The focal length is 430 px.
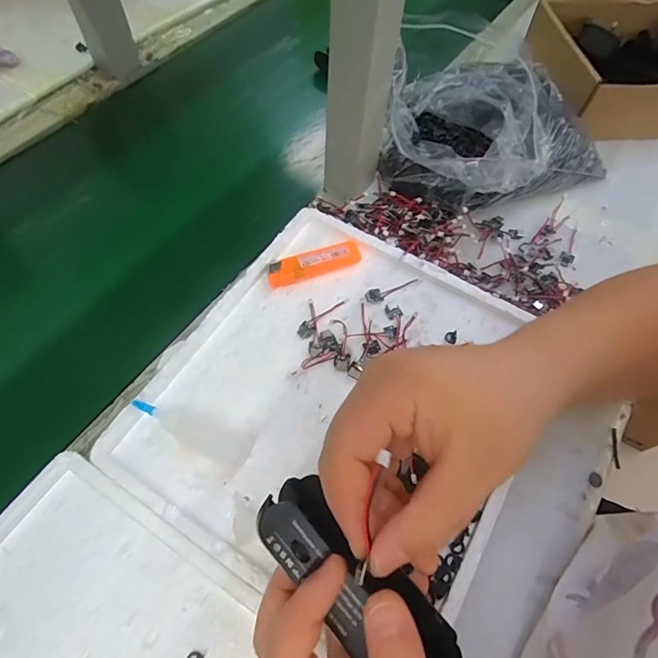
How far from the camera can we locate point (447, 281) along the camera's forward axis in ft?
1.206

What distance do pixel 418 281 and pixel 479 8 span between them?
0.703 m

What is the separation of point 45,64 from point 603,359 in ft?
2.204

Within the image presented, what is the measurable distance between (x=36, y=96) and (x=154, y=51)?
15.7cm

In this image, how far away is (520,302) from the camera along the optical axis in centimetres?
38.2

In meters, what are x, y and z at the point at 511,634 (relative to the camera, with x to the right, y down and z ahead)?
(0.114, 0.191, 0.271)

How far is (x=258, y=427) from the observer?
0.314 metres

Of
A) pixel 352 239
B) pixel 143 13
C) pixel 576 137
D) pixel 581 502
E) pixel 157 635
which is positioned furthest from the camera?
pixel 143 13

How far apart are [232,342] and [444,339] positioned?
168 millimetres

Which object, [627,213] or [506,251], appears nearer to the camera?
[506,251]

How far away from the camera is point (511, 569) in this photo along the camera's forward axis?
28.8 centimetres

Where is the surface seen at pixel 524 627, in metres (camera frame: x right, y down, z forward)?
(0.123, 0.188, 0.274)

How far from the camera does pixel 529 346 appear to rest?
0.735ft

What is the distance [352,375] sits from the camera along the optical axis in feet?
1.088

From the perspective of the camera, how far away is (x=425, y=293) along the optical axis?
366 millimetres

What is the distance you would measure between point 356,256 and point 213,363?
150mm

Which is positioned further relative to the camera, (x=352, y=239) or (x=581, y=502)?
(x=352, y=239)

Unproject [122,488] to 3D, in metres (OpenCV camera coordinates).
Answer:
(-0.135, 0.104, 0.284)

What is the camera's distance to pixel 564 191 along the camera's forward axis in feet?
1.498

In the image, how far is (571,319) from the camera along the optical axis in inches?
10.10

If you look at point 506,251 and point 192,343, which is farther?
point 506,251

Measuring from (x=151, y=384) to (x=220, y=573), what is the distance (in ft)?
0.450

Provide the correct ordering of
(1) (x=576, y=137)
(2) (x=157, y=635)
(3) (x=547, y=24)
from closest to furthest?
(2) (x=157, y=635)
(1) (x=576, y=137)
(3) (x=547, y=24)
